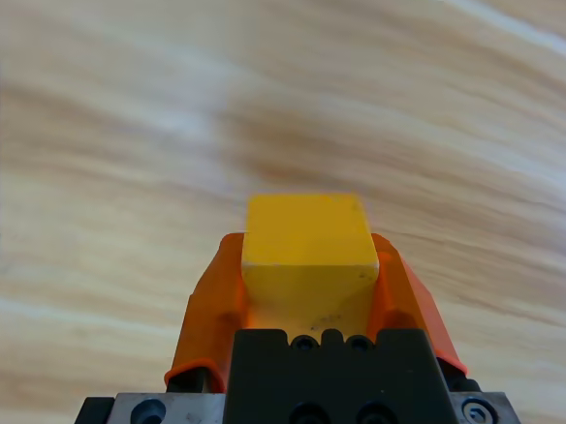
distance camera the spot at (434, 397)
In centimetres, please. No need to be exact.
7 centimetres
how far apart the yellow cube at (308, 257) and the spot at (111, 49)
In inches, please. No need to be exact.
5 inches
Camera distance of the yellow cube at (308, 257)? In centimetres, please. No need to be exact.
12 centimetres
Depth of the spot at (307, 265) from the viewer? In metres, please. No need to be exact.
0.12 metres
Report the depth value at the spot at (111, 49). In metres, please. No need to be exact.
0.17 metres
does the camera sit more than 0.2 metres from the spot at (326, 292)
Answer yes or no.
no
